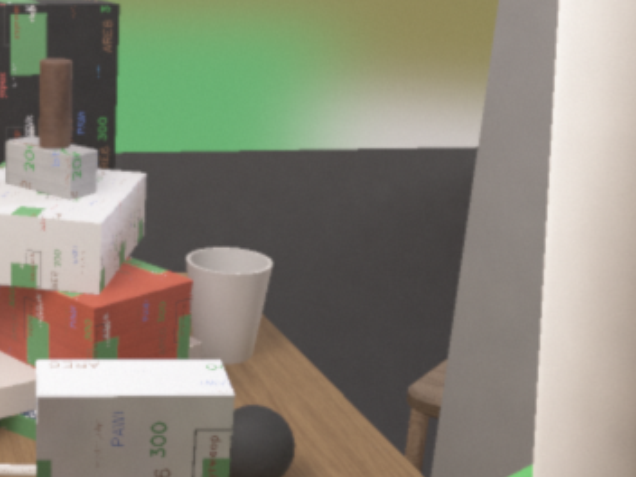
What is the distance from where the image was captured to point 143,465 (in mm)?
497

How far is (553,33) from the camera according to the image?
117.8 centimetres

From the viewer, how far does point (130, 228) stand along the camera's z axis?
87.5cm

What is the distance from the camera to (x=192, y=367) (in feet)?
1.71

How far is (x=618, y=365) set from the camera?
40.1cm

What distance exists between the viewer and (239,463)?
2.417 feet
